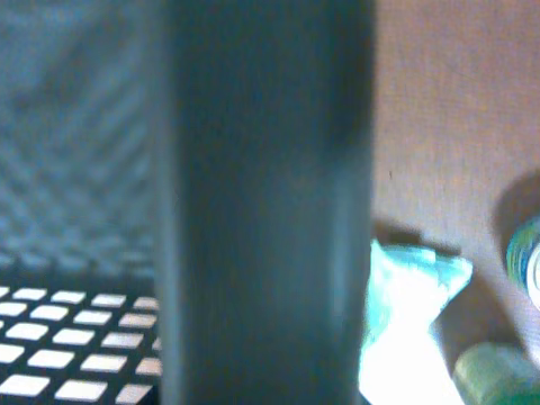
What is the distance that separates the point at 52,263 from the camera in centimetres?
32.8

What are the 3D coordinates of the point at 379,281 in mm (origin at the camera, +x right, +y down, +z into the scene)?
(83, 60, 280)

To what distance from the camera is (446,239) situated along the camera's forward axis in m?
0.299

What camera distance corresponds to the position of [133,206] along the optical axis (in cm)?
30.5

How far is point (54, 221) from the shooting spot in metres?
0.318

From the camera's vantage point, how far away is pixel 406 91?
0.283 metres

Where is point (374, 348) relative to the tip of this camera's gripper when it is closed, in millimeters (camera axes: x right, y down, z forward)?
(82, 76, 184)

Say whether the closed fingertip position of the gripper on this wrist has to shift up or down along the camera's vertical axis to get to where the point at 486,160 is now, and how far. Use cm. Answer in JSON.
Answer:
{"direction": "up", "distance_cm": 6.7}

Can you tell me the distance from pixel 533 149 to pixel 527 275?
0.310 feet

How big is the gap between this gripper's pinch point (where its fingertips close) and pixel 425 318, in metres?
0.220

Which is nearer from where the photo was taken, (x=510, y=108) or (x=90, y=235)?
(x=510, y=108)

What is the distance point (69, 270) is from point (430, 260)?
0.310m

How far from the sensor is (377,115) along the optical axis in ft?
0.946

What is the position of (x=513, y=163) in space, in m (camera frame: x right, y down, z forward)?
(0.186, -0.030, 0.283)

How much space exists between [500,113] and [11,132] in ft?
1.294

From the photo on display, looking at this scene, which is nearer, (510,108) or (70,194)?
(510,108)

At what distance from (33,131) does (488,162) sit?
370 millimetres

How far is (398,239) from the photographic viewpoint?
303 mm

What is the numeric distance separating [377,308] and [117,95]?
26.3 centimetres

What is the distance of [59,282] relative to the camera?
331 millimetres

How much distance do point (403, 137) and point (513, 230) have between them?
11.4 cm

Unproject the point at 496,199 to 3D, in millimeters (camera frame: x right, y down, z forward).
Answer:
(177, -2, 289)

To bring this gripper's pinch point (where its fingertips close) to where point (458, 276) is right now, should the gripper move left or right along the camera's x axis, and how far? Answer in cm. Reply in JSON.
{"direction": "right", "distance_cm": 14.7}

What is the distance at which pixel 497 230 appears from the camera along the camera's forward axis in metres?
0.293

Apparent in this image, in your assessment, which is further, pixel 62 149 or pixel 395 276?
pixel 62 149
